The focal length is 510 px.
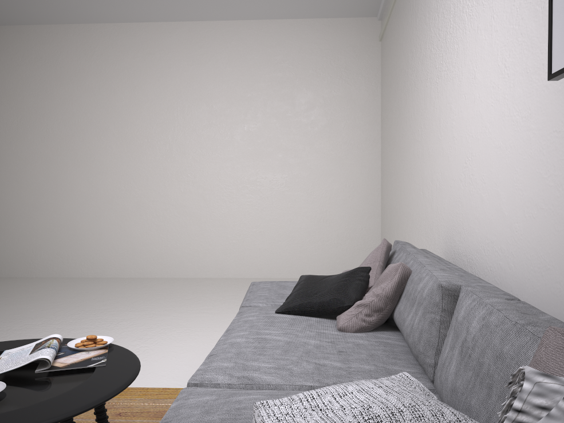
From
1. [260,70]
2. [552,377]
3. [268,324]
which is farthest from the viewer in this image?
[260,70]

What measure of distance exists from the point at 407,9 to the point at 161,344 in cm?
330

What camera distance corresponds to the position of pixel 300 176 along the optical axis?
6.32 meters

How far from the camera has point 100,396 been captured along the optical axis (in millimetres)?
1491

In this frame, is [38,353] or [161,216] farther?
[161,216]

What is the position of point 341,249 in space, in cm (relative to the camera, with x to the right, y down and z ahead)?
(74, 48, 630)

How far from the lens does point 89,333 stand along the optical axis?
3.87m

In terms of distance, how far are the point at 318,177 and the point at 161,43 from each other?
2575 millimetres

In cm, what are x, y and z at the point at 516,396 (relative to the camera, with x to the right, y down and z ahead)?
(30, 23, 63)

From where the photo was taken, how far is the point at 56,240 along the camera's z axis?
660 cm

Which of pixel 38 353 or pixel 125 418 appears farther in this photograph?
pixel 125 418

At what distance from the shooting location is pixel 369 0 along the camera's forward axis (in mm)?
5647

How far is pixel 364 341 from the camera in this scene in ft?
6.56

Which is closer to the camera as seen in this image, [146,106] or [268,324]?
[268,324]

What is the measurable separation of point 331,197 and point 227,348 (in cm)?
448

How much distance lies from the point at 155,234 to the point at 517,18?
5.37 metres

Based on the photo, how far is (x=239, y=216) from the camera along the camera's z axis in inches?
252

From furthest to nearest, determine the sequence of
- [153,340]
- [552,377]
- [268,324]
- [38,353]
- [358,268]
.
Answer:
1. [153,340]
2. [358,268]
3. [268,324]
4. [38,353]
5. [552,377]

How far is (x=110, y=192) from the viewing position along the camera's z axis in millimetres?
6524

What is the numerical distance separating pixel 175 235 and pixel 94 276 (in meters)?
1.18

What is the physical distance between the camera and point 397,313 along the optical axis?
6.75 ft

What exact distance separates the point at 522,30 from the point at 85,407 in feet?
6.11

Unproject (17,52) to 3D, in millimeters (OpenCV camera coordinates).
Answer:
(-3361, -2023, 6565)
